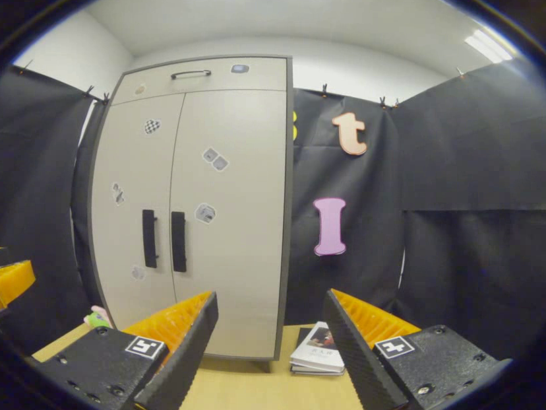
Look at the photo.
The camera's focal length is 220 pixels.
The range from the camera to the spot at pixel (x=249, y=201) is 44.4 centimetres.
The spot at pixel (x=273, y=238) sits 44.5 centimetres from the camera.
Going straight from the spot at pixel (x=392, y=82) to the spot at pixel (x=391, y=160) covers 78.7 centimetres.
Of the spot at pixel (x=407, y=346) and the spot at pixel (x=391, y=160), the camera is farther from the spot at pixel (x=391, y=160).
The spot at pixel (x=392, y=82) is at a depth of 114.5 centimetres.
